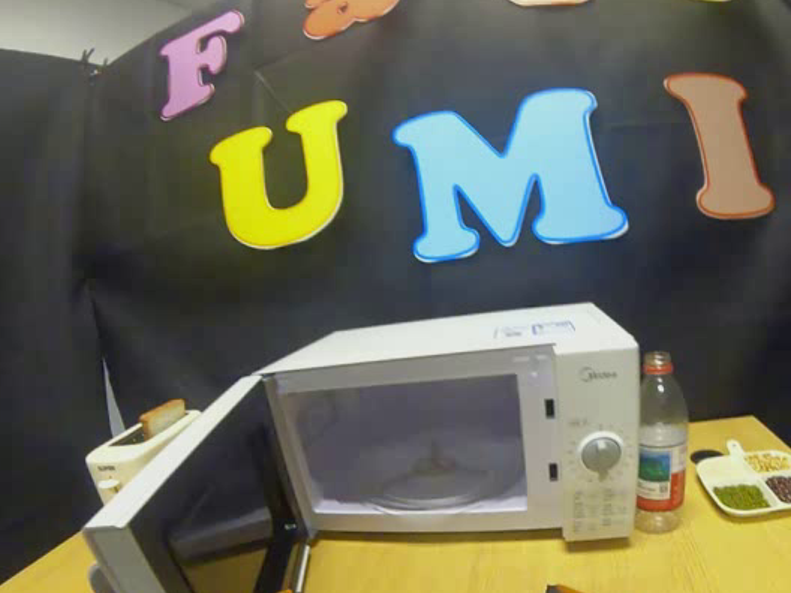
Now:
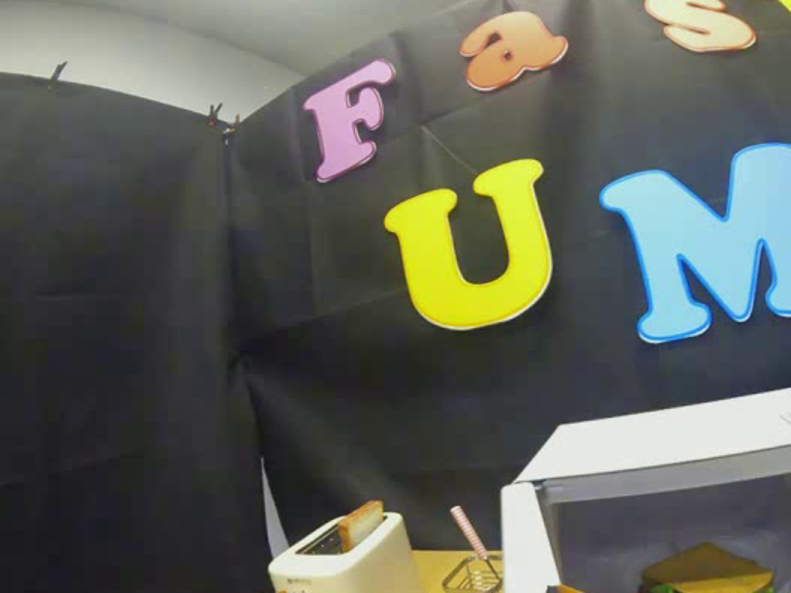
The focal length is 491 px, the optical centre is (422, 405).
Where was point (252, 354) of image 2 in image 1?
[96, 275]
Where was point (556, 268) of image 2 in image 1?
[348, 196]
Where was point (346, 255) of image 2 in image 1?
[177, 184]
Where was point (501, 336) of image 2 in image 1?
[298, 255]
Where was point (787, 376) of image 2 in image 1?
[545, 298]
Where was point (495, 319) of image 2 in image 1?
[292, 240]
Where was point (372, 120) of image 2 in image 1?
[215, 65]
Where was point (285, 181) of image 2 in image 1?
[135, 119]
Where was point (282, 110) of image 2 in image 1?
[142, 55]
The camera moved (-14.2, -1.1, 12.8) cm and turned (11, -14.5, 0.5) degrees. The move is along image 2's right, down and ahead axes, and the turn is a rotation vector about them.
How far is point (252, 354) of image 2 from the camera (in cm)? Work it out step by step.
In image 1: (96, 275)
Lens distortion: too large to triangulate
Estimated depth: about 106.6 cm
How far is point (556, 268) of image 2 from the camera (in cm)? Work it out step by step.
In image 1: (348, 196)
Lens distortion: too large to triangulate
Estimated depth: about 74.6 cm
